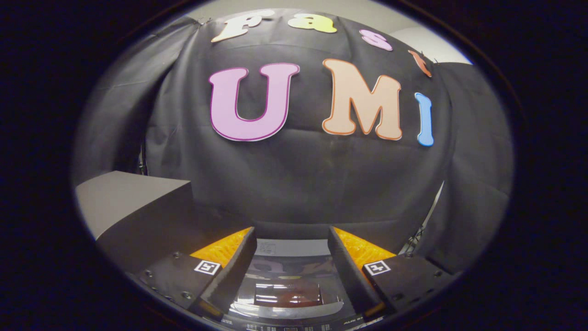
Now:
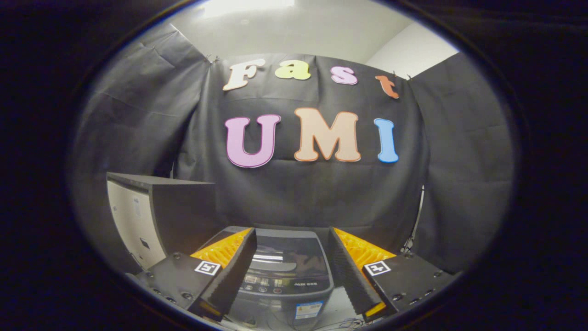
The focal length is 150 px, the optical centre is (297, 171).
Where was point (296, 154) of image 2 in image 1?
[324, 123]
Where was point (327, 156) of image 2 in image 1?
[366, 129]
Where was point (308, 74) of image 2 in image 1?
[333, 29]
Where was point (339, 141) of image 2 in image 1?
[381, 111]
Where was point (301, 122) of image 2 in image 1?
[332, 77]
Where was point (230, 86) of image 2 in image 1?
[222, 37]
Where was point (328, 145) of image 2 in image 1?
[368, 114]
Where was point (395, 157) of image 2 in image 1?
[431, 141]
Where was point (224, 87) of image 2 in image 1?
[213, 39]
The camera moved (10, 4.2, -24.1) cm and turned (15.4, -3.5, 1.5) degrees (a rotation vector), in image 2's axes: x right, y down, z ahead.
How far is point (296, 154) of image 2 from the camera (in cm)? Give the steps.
In image 1: (324, 123)
Lens distortion: too large to triangulate
Depth by eye ≈ 66.5 cm
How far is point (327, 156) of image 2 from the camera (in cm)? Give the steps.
In image 1: (366, 129)
Lens distortion: too large to triangulate
Depth by eye ≈ 67.1 cm
